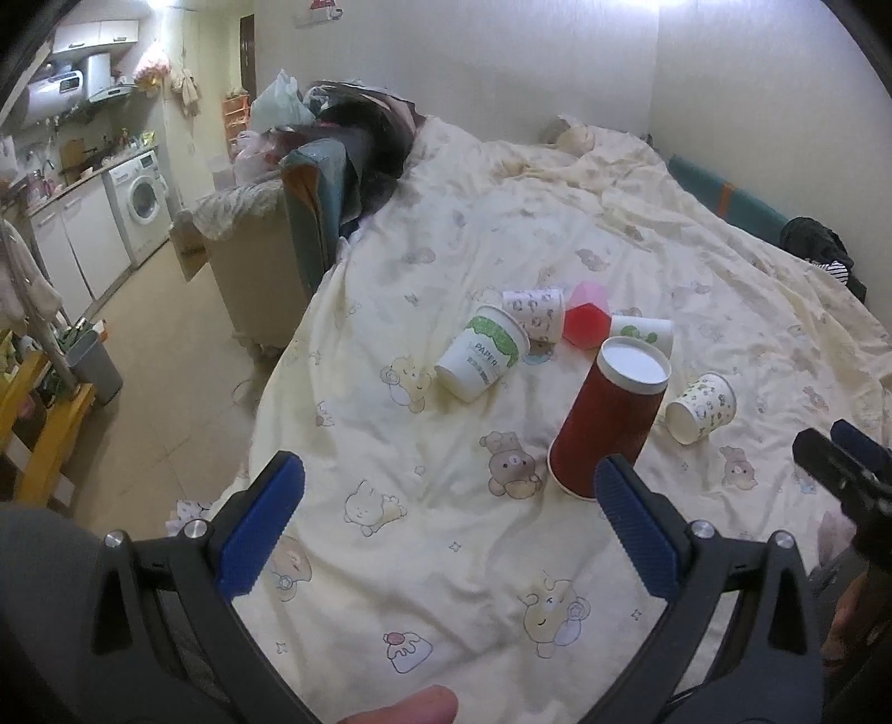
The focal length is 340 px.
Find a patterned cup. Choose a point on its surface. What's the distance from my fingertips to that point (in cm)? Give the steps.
Where the fingertips would meet: pixel (447, 447), depth ≈ 13.1 cm
Patterned cup: pixel (535, 311), depth ≈ 38.6 cm
Forward = object depth − fingertip depth = 38.6 − 13.1 = 25.5 cm
Right of the fingertips ≈ 10.1 cm
Down from the fingertips ≈ -8.8 cm
Total distance = √(forward² + right² + down²) = √(25.5² + 10.1² + (-8.8)²) = 28.8 cm
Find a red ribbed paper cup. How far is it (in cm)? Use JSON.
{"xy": [604, 414], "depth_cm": 23.0}
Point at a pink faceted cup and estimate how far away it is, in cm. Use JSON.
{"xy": [585, 318], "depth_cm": 40.2}
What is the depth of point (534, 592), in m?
0.192
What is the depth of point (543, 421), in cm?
33.8
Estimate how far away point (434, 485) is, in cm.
27.9
